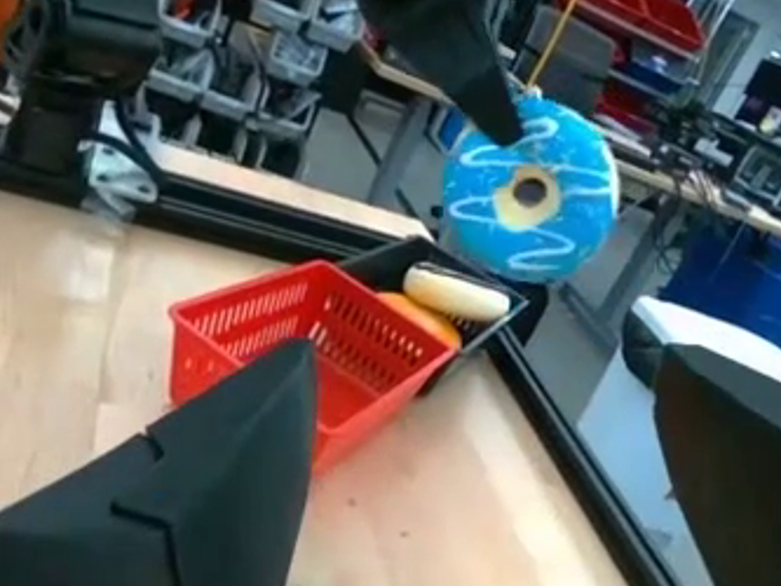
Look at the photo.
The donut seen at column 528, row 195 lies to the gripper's right.
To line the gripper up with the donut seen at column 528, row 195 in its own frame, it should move 2 in to the right and 2 in down.
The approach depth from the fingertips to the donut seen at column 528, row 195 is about 9 in.
